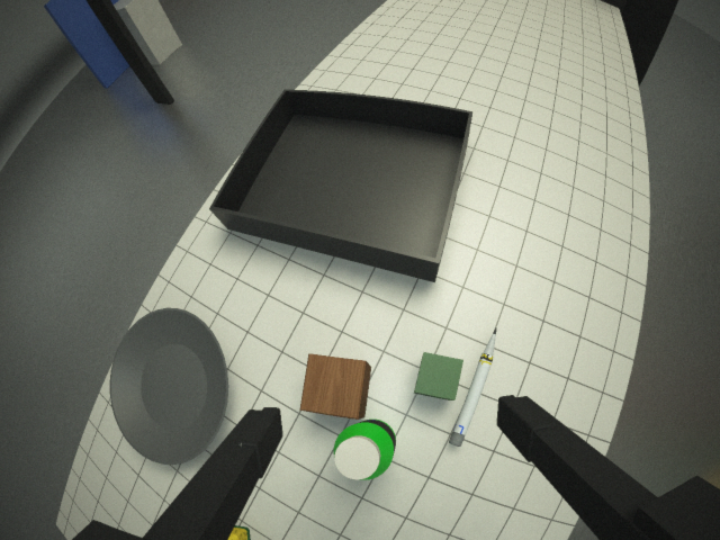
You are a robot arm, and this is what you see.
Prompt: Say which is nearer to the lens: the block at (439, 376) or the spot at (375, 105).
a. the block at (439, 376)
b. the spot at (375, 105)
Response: a

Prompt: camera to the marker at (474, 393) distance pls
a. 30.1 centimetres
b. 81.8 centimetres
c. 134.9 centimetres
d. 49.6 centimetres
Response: a

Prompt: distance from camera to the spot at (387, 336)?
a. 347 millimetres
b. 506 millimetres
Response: a

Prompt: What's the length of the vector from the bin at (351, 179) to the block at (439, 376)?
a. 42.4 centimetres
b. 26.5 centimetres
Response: b

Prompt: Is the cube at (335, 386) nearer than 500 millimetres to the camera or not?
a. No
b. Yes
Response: b

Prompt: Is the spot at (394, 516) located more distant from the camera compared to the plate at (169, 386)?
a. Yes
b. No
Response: b

